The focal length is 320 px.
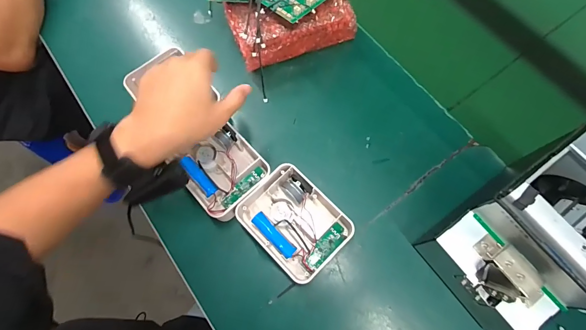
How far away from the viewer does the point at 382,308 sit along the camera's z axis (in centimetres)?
40.6

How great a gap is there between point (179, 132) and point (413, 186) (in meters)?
0.314

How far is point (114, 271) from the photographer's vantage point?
0.992 m

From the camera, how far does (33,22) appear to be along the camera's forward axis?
1.722ft

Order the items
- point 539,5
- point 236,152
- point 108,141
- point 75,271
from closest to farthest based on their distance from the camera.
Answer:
point 108,141 < point 236,152 < point 539,5 < point 75,271

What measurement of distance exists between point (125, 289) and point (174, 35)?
0.826 meters

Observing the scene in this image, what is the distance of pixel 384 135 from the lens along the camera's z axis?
18.68 inches

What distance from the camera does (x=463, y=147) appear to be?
1.506 feet

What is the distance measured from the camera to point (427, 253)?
41.5 centimetres

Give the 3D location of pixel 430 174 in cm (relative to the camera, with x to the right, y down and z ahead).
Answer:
(19.3, 1.3, 45.0)

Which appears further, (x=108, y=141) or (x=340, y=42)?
(x=340, y=42)

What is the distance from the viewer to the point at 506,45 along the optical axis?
55.5cm

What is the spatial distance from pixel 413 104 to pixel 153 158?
37.2cm

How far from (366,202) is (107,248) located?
2.884 ft

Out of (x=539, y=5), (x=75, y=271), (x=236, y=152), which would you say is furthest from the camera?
(x=75, y=271)

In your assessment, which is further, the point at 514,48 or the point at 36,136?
the point at 36,136

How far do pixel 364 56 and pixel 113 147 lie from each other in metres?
0.385

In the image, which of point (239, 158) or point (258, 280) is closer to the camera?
point (258, 280)

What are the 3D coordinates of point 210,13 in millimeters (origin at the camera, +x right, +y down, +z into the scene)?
(-141, -258, 549)

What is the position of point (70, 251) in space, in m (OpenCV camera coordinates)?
(-0.645, 0.250, 0.931)

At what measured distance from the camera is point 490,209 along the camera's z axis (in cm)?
34.9

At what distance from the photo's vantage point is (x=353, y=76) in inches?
19.97

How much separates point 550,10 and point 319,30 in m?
0.603
